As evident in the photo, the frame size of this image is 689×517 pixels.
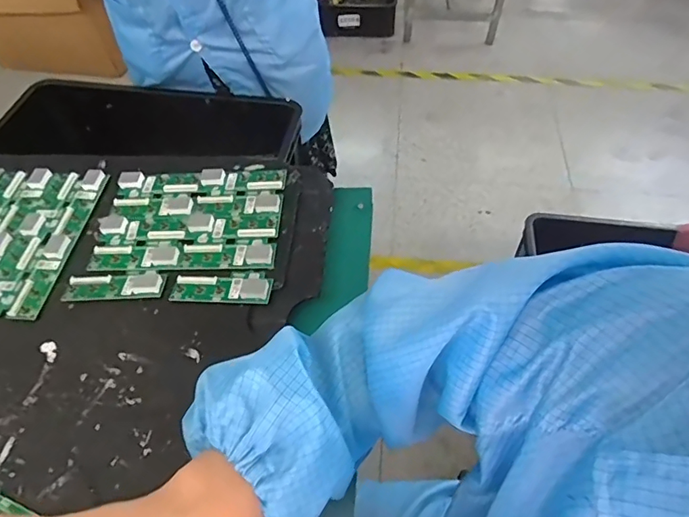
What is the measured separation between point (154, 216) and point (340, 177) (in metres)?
1.187

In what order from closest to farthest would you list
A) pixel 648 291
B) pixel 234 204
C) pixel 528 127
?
1. pixel 648 291
2. pixel 234 204
3. pixel 528 127

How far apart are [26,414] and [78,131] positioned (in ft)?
2.971

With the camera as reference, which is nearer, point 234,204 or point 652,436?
point 652,436

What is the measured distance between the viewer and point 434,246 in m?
1.528

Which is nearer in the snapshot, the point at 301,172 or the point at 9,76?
the point at 301,172

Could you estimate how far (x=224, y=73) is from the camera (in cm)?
93.7

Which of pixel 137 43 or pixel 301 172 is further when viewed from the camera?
pixel 137 43

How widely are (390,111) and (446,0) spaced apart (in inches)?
27.20

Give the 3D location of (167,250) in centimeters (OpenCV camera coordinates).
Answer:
(-18.9, -0.9, 51.3)

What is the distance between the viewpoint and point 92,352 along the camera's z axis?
0.453m

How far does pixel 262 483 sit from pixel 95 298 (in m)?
0.316

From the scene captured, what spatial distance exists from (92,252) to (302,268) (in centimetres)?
23.2

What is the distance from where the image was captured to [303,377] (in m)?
0.264

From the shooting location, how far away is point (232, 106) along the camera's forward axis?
100.5 centimetres

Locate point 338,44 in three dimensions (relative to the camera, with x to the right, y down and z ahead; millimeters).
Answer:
(-24, -910, 2043)

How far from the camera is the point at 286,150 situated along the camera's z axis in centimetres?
93.0

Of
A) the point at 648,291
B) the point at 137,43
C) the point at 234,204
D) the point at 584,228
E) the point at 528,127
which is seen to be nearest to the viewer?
the point at 648,291

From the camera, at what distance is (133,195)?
56.9 centimetres

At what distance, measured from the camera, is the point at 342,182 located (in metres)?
1.684

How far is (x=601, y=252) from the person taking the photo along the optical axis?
27.0cm

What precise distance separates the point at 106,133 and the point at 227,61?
16.75 inches

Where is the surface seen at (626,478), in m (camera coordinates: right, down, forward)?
(0.113, 0.088, 0.193)
